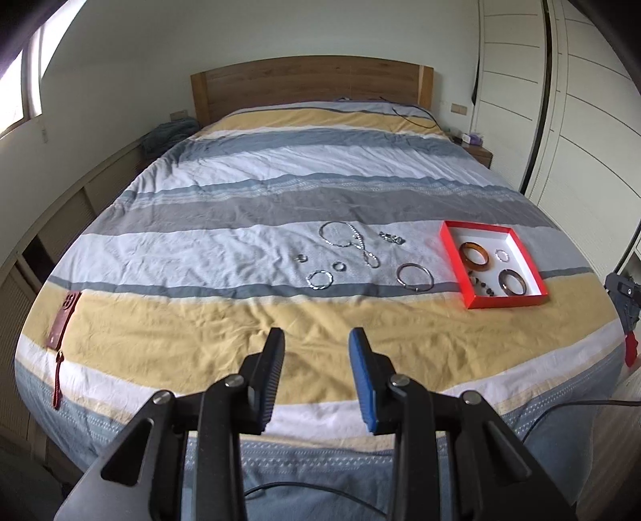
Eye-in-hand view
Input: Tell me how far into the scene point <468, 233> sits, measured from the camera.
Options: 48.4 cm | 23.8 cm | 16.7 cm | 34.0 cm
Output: 48.4 cm
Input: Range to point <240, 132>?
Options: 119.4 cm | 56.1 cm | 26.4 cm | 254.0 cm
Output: 119.4 cm
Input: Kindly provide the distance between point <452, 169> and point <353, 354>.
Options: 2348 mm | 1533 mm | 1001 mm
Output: 1001 mm
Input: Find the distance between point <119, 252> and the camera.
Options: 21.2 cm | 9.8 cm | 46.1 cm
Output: 46.1 cm
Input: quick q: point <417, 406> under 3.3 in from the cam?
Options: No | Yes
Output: Yes
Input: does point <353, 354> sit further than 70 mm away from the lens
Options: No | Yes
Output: Yes
